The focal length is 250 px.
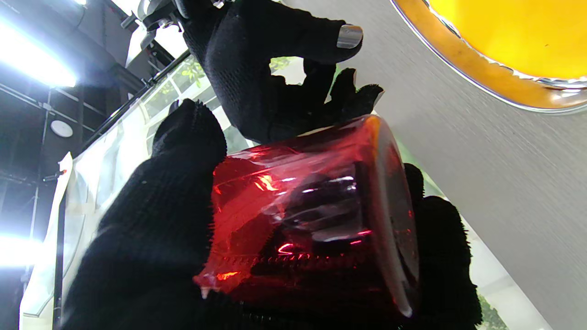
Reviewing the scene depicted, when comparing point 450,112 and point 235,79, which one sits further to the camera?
point 450,112

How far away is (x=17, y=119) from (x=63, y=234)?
2.318 meters

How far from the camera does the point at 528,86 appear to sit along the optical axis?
0.154 meters

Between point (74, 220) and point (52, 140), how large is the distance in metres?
2.282

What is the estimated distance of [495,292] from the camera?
0.373 m

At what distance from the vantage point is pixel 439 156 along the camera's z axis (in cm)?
36.9

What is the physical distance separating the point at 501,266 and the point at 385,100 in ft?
1.051

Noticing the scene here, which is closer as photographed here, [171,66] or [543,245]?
[543,245]

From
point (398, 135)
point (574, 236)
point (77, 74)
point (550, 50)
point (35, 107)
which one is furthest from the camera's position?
point (77, 74)

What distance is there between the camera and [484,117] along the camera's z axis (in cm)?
22.5

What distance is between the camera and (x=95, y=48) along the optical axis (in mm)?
3158

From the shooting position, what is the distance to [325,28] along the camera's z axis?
0.465 ft

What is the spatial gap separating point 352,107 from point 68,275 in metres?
1.102

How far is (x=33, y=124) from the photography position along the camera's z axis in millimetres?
2452

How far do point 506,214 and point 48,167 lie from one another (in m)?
3.333

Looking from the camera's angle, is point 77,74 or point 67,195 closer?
point 67,195

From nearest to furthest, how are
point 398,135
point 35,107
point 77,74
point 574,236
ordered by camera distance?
point 574,236, point 398,135, point 35,107, point 77,74

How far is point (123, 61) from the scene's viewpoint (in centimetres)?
357.7

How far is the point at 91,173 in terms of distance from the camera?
104.0 cm

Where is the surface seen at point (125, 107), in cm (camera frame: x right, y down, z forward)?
(-71.3, -30.2, 110.1)

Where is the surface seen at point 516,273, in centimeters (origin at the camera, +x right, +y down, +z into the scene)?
(32.3, 13.8, 34.7)

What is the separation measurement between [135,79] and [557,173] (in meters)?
4.395

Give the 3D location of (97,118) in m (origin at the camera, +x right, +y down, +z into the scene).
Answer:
(-2.362, -0.705, 3.104)
